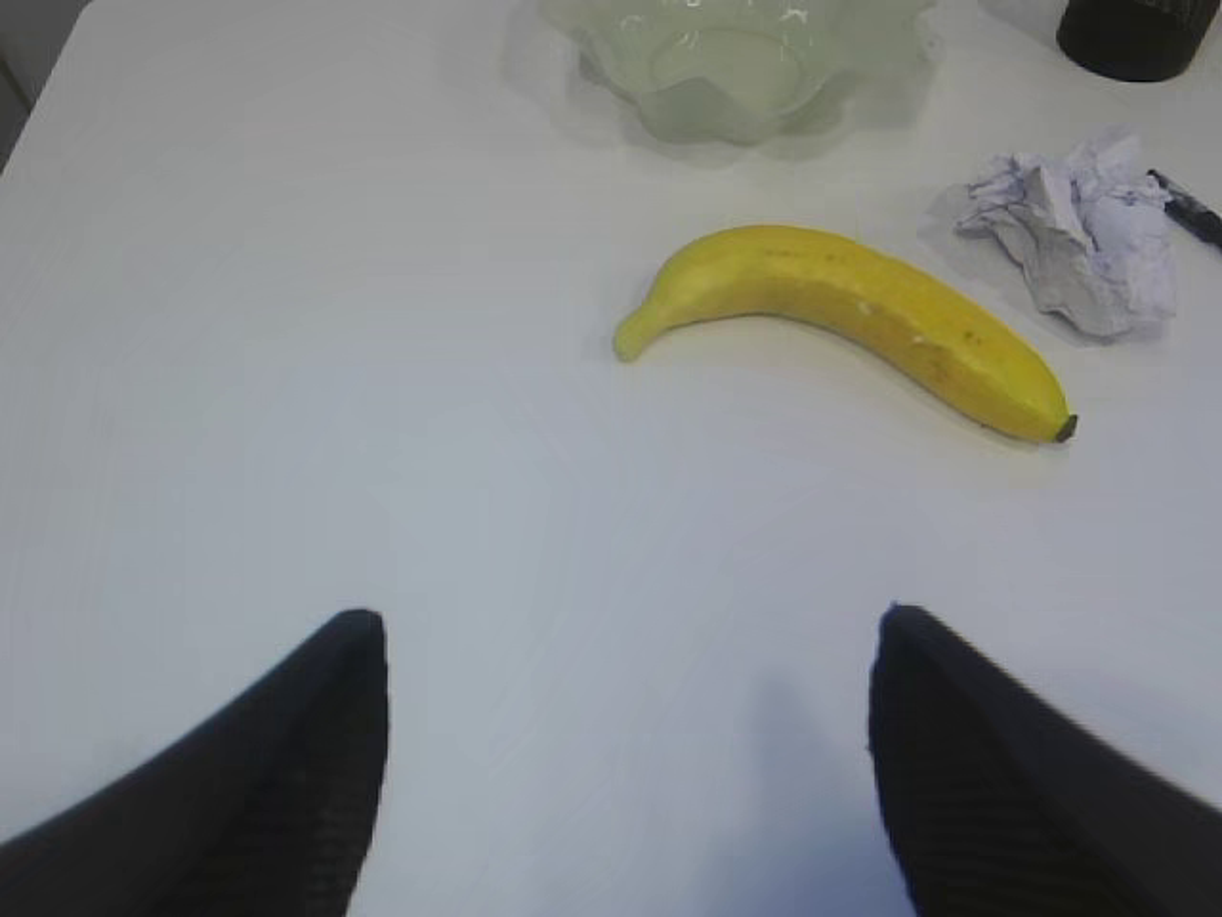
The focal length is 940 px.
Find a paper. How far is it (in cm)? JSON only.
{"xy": [1079, 218], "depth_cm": 43.6}
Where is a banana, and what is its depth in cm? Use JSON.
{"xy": [808, 276], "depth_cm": 42.0}
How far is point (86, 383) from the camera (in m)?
0.428
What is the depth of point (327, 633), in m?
0.110
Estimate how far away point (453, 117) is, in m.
0.545
